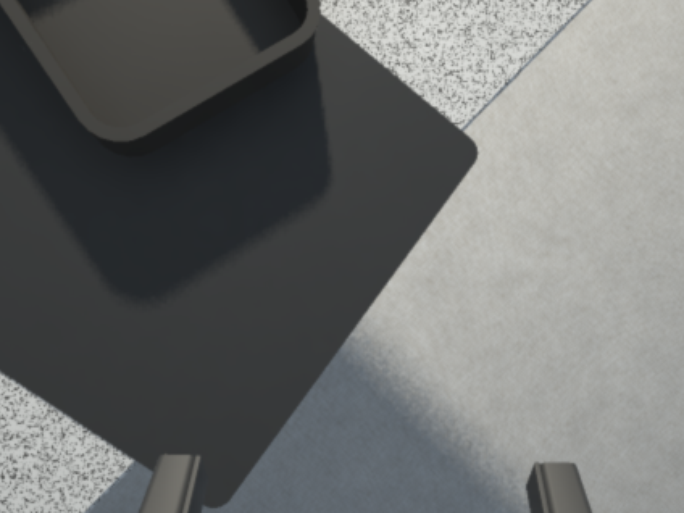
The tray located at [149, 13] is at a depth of 13.8in.
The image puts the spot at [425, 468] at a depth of 44.3in.
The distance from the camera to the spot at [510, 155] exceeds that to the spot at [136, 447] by 33.6in.
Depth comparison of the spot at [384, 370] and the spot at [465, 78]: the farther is the spot at [384, 370].
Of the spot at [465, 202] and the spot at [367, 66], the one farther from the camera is the spot at [465, 202].
